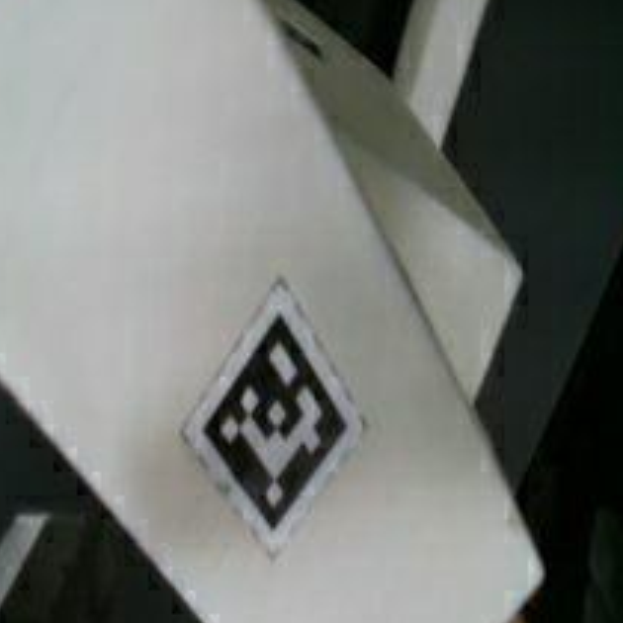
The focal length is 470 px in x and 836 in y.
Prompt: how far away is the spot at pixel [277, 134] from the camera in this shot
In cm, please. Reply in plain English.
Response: In this image, the depth of the spot at pixel [277, 134] is roughly 7.6 cm.

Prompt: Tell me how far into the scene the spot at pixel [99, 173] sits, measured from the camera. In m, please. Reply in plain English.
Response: Relative to the camera, the spot at pixel [99, 173] sits at a depth of 0.074 m.

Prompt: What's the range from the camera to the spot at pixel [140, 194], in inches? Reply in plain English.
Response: From the lens, the spot at pixel [140, 194] is about 3.0 in away.

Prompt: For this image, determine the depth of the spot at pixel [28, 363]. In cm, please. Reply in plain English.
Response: The spot at pixel [28, 363] sits 8.0 cm from the camera.

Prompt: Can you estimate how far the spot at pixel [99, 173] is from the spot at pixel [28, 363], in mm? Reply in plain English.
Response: The segment joining the spot at pixel [28, 363] and the spot at pixel [99, 173] has a length of 23 mm.

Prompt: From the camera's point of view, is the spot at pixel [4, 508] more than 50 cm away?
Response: no

